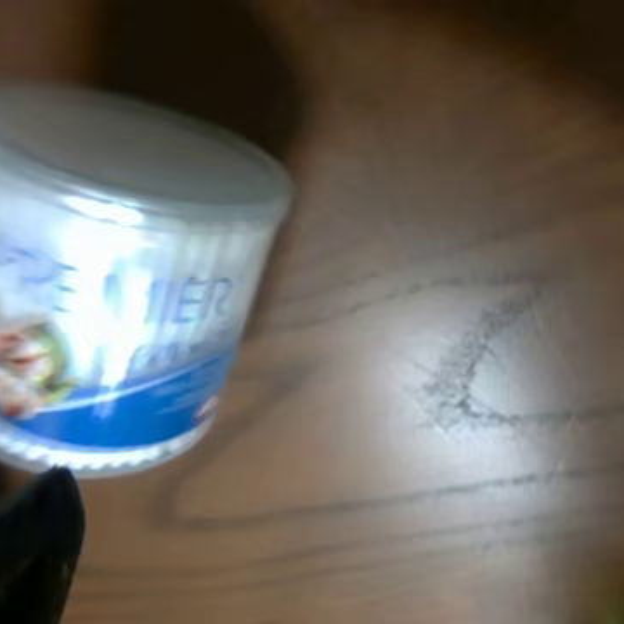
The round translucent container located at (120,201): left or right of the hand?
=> Hmm, left.
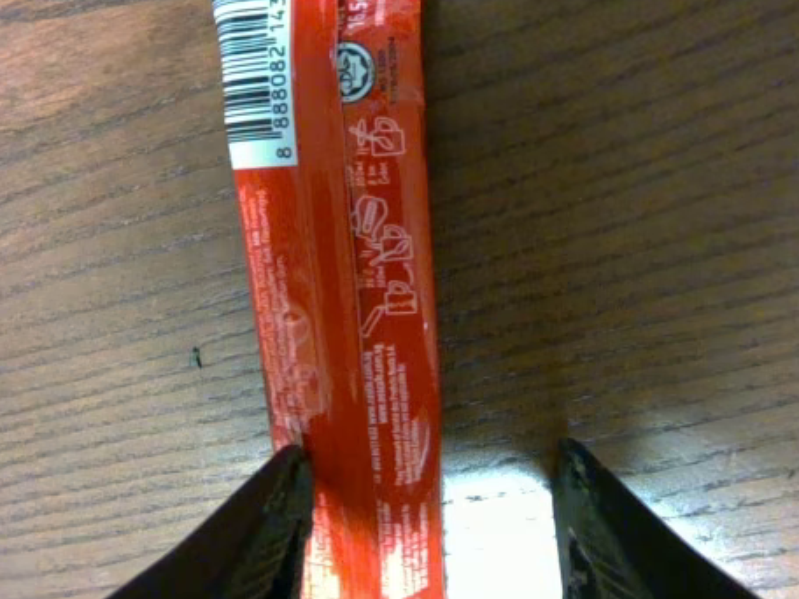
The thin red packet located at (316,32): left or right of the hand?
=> Hmm, left.
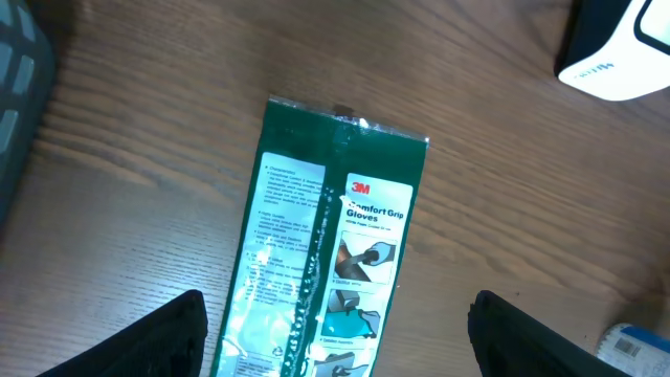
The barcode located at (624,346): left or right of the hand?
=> Hmm, right.
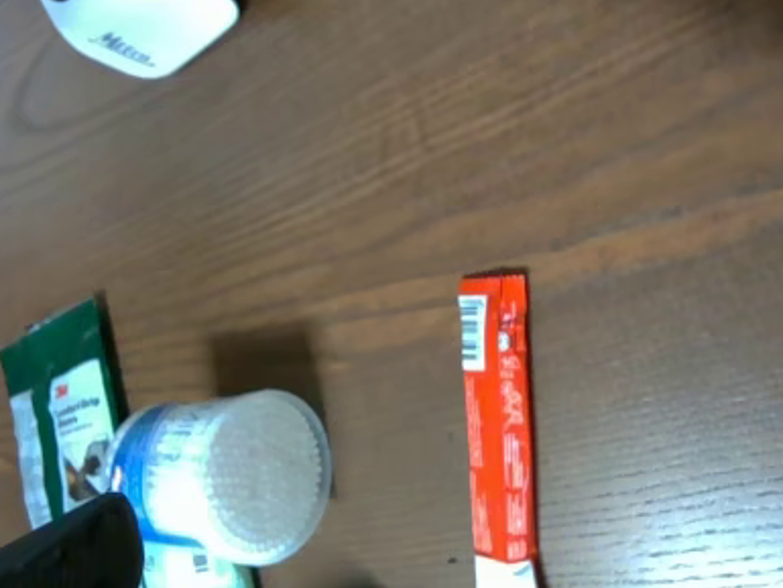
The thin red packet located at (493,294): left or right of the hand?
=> Hmm, right.
